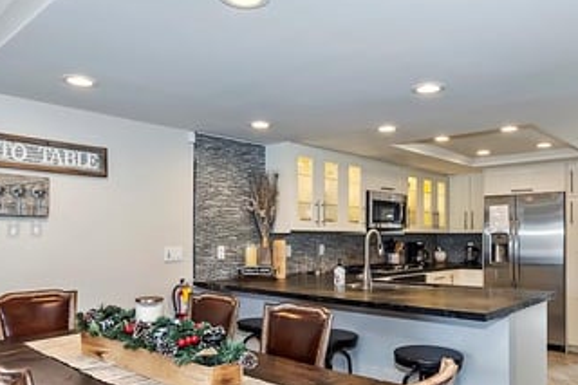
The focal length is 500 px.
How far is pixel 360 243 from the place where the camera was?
5801 mm

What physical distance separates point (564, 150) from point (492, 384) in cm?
356

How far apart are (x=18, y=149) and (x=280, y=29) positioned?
6.52 ft

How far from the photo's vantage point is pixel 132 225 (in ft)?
12.1

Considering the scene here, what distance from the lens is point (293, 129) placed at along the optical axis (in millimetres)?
4035

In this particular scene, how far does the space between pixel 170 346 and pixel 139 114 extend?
7.26ft

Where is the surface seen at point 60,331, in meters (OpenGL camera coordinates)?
(-1.27, -0.78, -2.76)

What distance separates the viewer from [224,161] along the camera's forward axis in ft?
14.4

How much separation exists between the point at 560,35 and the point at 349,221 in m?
3.15

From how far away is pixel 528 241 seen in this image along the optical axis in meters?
5.72

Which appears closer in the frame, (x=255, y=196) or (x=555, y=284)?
(x=255, y=196)

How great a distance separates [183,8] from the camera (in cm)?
196

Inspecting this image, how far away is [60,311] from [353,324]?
6.16 ft

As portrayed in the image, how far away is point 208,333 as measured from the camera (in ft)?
6.09

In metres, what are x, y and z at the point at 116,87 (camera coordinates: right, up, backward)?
(-1.00, 0.60, -3.00)

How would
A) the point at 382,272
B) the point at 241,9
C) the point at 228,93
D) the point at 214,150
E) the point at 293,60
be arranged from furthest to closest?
the point at 382,272 → the point at 214,150 → the point at 228,93 → the point at 293,60 → the point at 241,9

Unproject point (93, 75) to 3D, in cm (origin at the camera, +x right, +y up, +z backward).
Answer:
(-104, 62, -277)

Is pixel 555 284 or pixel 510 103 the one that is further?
pixel 555 284

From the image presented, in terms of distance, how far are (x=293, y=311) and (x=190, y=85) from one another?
1421 millimetres

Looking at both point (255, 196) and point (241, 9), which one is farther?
point (255, 196)

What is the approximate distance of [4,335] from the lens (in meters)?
2.71

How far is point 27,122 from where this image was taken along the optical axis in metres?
3.28

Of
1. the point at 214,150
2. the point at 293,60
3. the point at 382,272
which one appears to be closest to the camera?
the point at 293,60
